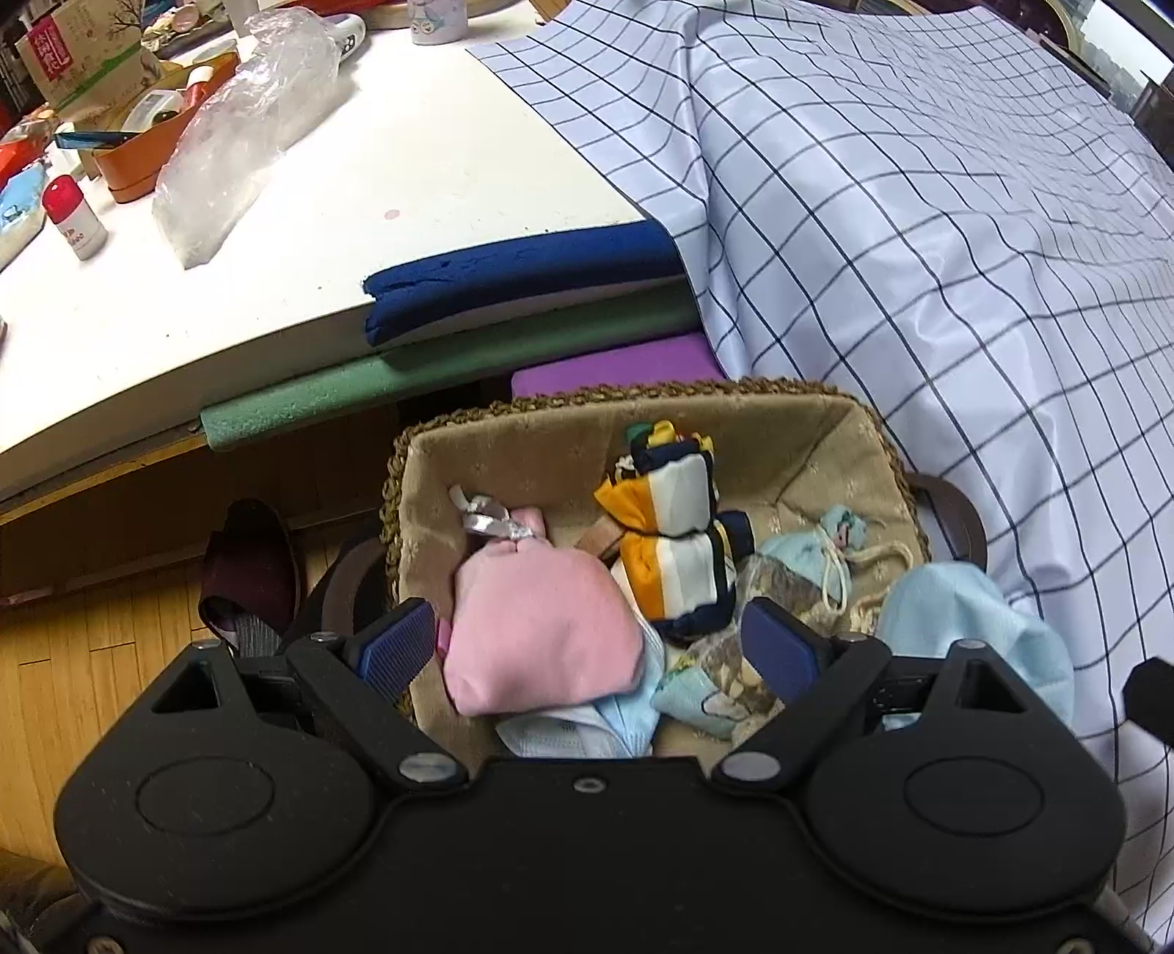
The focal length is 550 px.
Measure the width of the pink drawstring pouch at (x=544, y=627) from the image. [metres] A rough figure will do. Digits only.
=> 0.07
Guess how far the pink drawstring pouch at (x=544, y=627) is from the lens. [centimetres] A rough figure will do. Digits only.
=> 21
